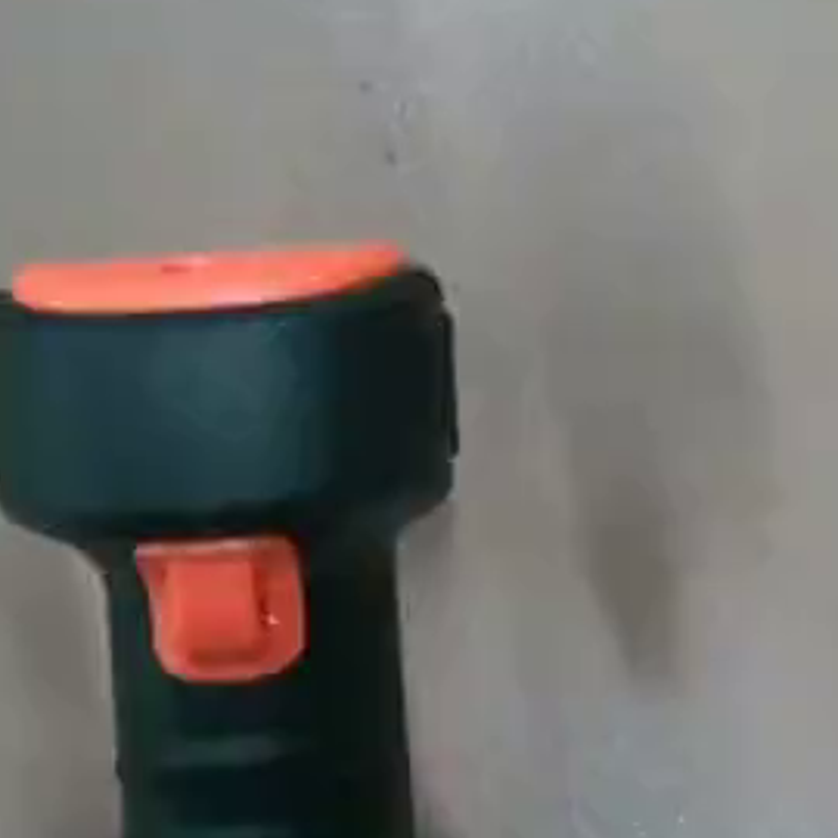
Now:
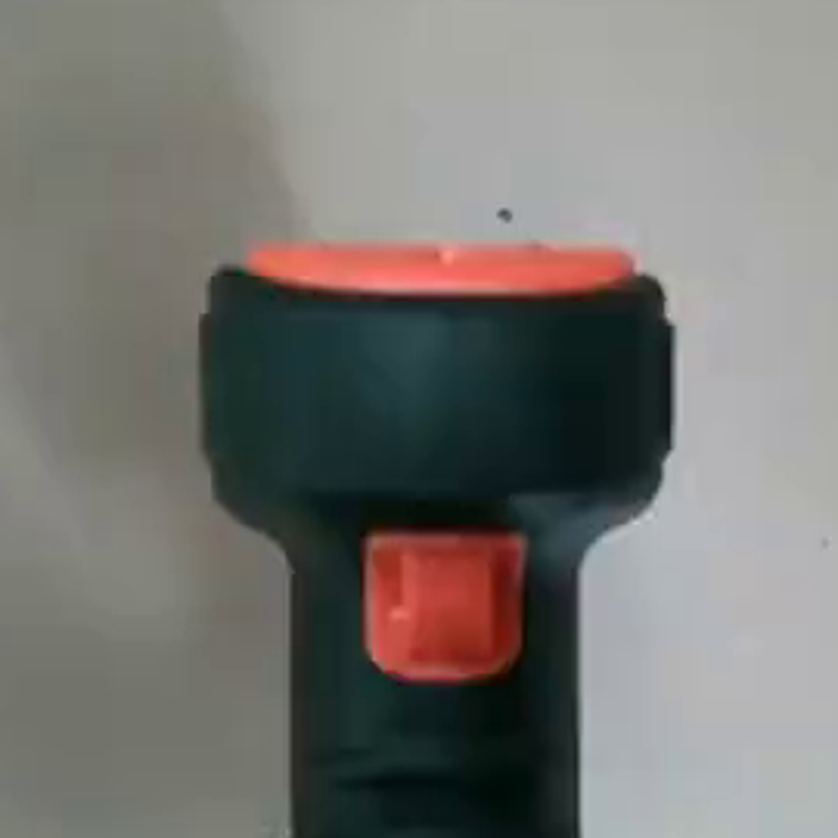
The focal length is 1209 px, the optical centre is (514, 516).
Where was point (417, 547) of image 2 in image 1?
moved
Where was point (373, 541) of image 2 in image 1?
moved
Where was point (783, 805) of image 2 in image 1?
out of view
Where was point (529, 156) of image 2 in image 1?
out of view
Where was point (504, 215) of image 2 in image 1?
out of view
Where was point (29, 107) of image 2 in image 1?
out of view
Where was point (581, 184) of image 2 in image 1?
out of view
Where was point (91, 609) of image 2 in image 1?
out of view
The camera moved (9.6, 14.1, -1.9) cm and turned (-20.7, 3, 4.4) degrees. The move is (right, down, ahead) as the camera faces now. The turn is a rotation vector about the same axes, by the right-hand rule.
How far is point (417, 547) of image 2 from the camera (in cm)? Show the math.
In image 1: it moved, so can't triangulate
Depth by eye ≈ 11.1 cm
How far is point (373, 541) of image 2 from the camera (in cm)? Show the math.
In image 1: it moved, so can't triangulate
Depth by eye ≈ 11.1 cm
